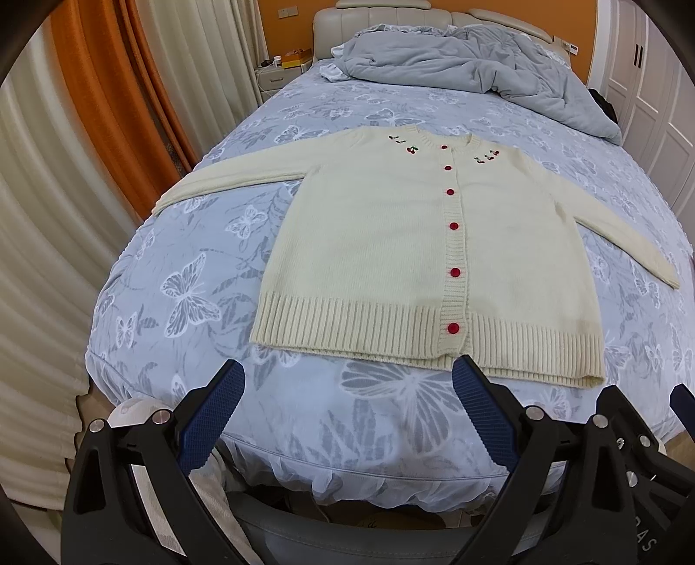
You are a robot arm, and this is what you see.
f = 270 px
So how far away from us is the ribbed hem at pixel (348, 322) in this picture? Approx. 291 millimetres
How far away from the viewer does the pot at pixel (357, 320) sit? No pot visible
Report the depth value at the spot at (360, 301). Approx. 303 millimetres
The spot at (495, 309) from the spot at (158, 270), distance? Approx. 504 millimetres
Point to a bed. (183, 244)
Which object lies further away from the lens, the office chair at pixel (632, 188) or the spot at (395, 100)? Not in frame
